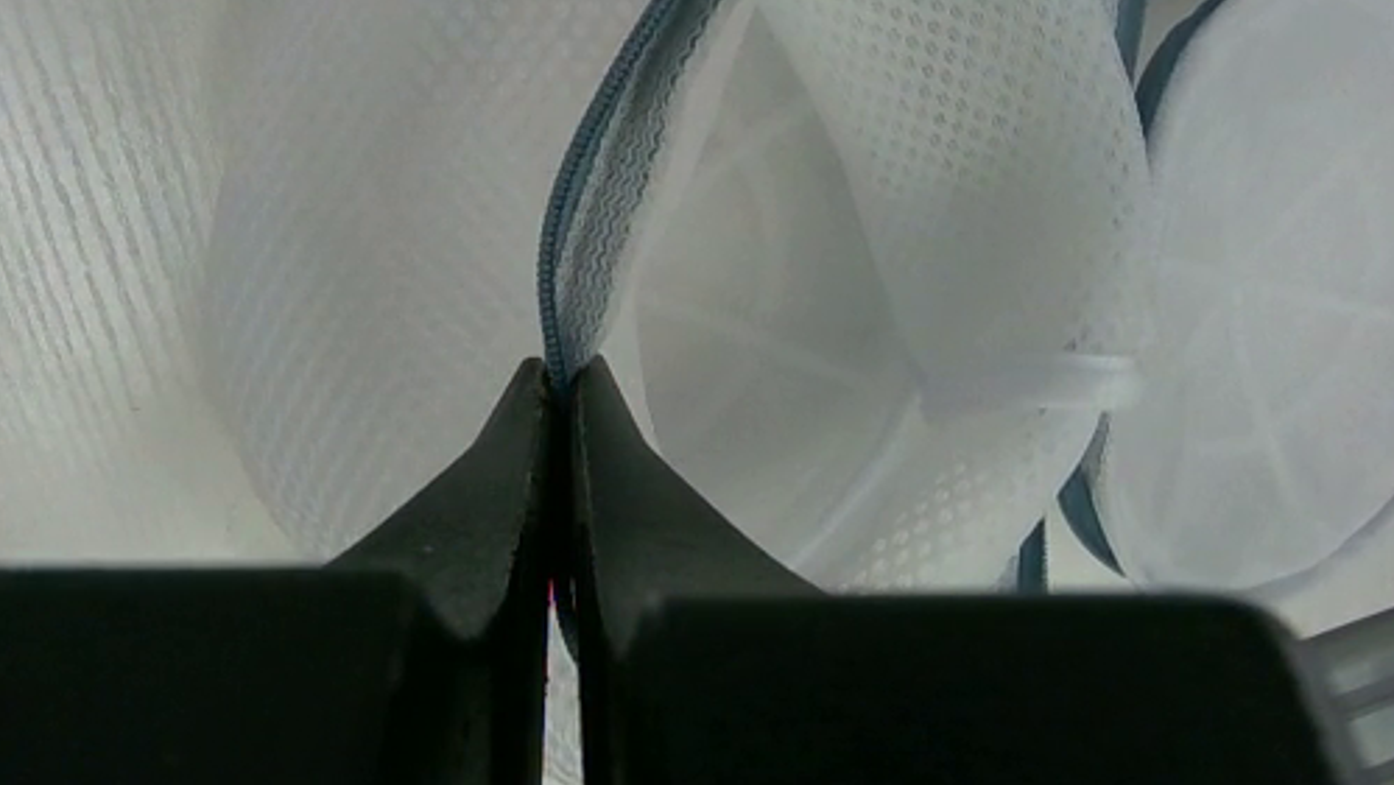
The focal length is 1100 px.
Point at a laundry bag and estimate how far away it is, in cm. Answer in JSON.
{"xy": [755, 196], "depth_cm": 23.9}
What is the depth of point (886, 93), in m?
0.208
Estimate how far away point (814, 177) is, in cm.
23.8
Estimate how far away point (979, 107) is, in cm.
20.2
